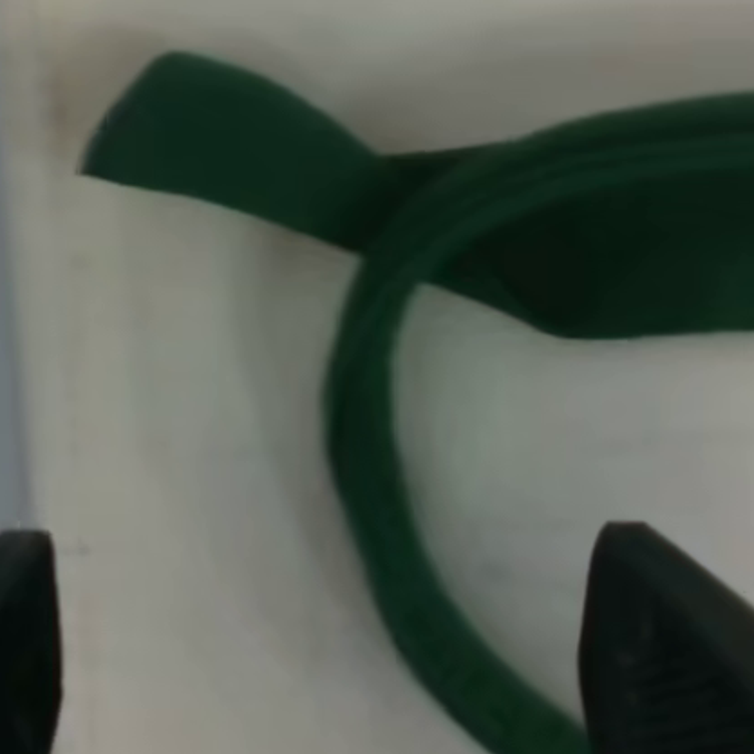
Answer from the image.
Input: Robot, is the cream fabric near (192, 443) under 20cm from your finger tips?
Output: Yes
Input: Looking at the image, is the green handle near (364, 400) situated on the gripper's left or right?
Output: Right
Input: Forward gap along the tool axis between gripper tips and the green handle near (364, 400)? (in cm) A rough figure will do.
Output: 12cm
